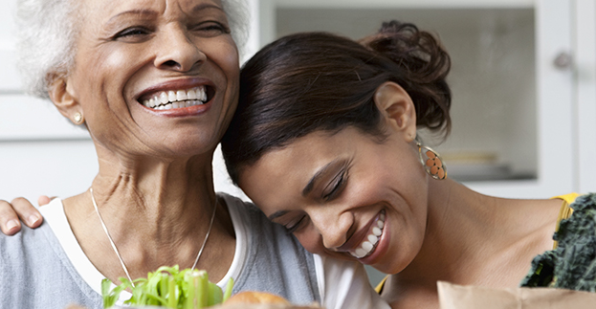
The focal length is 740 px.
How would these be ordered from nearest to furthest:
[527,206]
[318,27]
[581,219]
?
1. [581,219]
2. [527,206]
3. [318,27]

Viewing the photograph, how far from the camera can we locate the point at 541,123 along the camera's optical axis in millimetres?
1913

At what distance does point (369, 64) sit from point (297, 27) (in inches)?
31.2

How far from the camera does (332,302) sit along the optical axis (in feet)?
3.55

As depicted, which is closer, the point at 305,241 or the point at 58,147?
the point at 305,241

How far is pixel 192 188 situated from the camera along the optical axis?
1.10 m

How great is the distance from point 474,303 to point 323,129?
1.70ft

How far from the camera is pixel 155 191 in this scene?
1074 mm

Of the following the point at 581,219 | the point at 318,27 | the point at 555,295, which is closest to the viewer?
the point at 555,295

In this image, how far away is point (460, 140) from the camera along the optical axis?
80.8 inches

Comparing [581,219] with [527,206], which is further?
[527,206]

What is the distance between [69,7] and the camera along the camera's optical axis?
1.04 m

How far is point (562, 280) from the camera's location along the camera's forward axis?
64 centimetres

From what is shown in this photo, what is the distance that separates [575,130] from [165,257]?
1.26 metres

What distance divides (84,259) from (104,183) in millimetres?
139

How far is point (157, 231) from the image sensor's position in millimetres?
1083

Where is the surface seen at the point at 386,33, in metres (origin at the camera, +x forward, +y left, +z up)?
(1.23, -0.15, 0.20)

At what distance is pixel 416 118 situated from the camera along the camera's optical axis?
1.20 metres

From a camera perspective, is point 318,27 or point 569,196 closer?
point 569,196

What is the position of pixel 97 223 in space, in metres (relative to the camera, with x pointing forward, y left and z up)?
(1.07, 0.29, -0.10)

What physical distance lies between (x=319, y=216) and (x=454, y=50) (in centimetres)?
117

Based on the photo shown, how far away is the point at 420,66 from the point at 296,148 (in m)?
0.33

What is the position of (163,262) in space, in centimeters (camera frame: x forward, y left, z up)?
(107, 20, -16)
